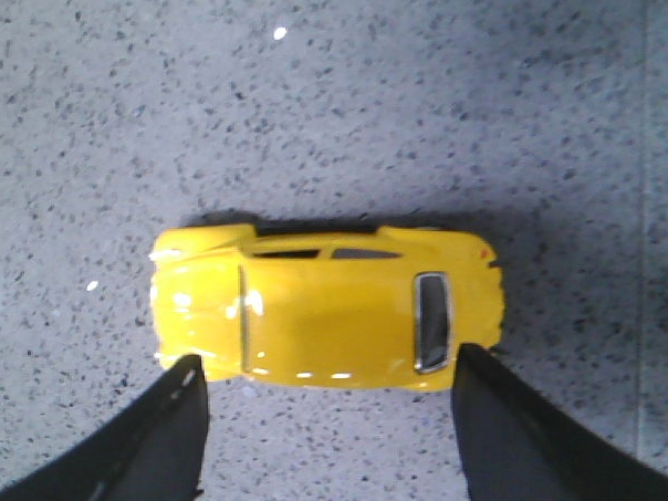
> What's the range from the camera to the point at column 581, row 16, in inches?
6.1 in.
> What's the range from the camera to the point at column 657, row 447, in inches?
6.5 in.
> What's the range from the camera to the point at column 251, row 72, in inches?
6.8 in.
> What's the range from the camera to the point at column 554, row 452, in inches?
2.9 in.
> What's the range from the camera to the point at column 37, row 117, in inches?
7.3 in.
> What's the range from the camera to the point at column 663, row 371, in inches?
6.4 in.
